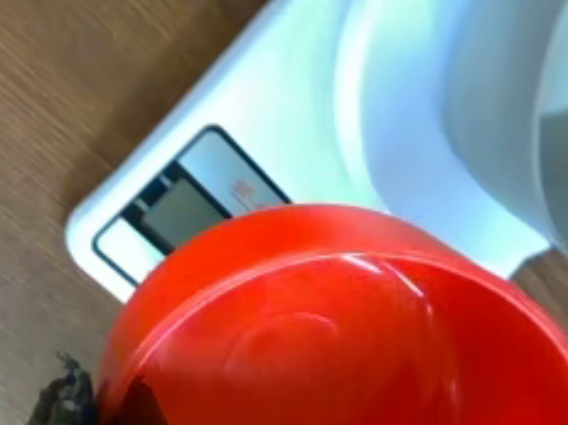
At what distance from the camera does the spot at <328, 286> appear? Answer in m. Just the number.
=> 0.118
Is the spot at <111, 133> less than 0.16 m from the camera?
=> nope
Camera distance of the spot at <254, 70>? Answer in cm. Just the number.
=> 24.9
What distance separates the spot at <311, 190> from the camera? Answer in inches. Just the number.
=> 10.8
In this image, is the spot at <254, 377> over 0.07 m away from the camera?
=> yep
